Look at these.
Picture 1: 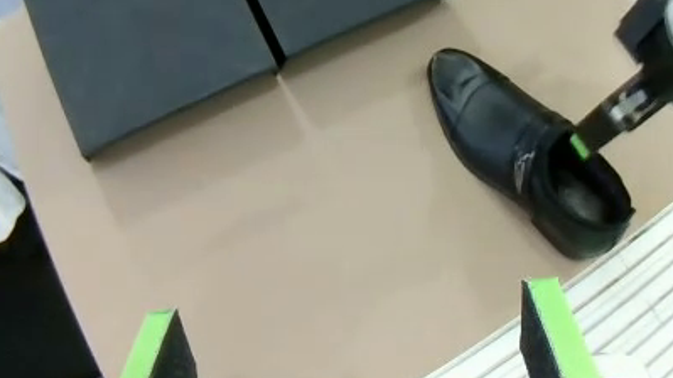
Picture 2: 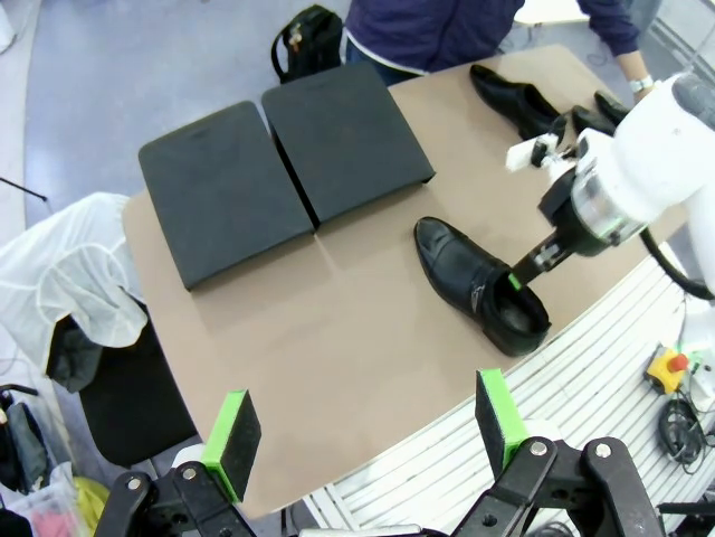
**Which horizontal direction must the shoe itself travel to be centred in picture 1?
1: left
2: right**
1

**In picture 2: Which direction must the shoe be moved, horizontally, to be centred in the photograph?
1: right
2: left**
2

